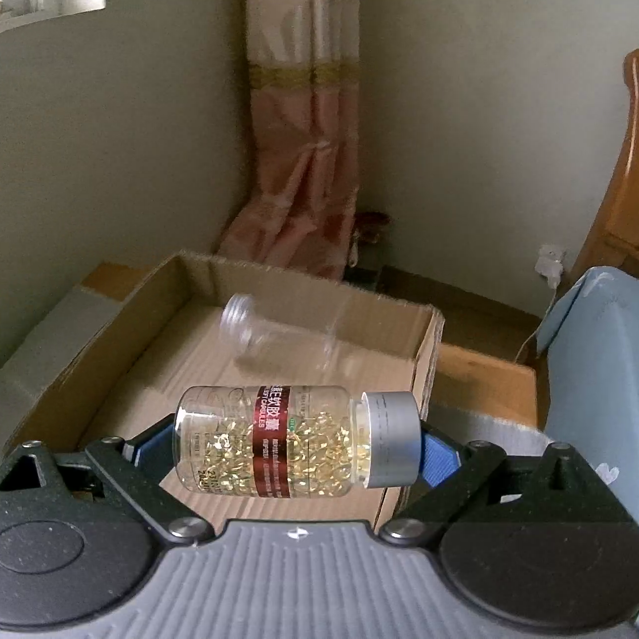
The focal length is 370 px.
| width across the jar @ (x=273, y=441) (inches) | 1.5 |
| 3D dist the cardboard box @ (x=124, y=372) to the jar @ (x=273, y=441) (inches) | 9.4 |
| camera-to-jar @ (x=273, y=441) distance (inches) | 4.4 |
